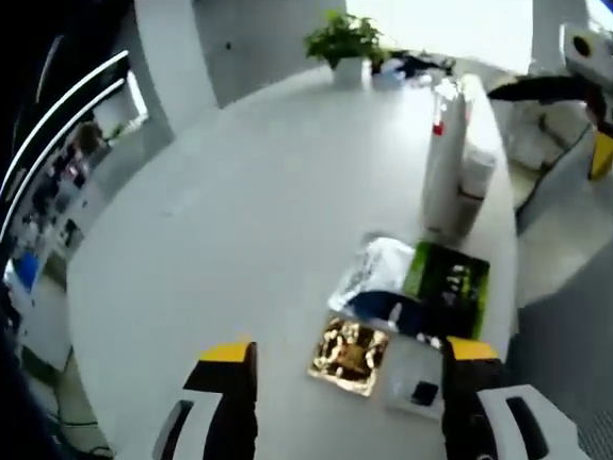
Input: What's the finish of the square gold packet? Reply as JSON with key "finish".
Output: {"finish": "shiny, crinkled foil"}
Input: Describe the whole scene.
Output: A wide-angle view shows a large white table with several small packets near the gripper's yellow-tipped fingers. Tall white containers stand behind the packets, and a leafy potted plant sits at the far end. A bright area lies beyond the plant, and a cluttered area is visible to the left.
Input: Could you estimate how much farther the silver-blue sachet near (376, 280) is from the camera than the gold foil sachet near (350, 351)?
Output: around 3.9cm
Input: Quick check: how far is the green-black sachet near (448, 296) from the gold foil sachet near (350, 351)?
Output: around 11.4cm
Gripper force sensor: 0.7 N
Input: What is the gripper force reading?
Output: The gripper force reading is 0.7 N.
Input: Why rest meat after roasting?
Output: Resting lets the juices settle, so less is lost when the meat is carved.
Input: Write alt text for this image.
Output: A two-fingered gripper hovers over a white table with small packets, upright white containers and a potted plant.
